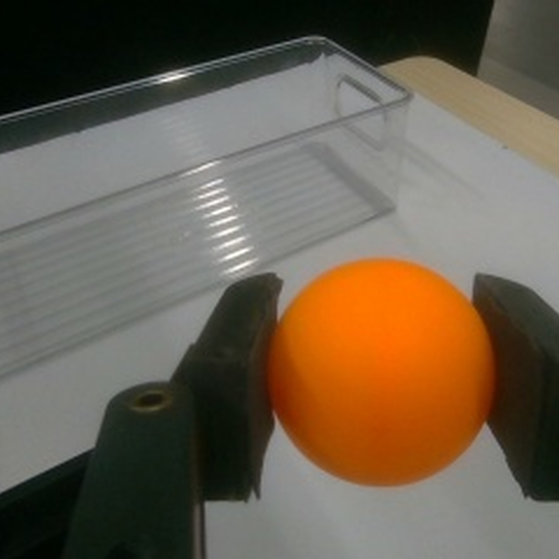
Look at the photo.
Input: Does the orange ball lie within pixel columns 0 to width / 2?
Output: No
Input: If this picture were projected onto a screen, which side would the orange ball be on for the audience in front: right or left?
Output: Right
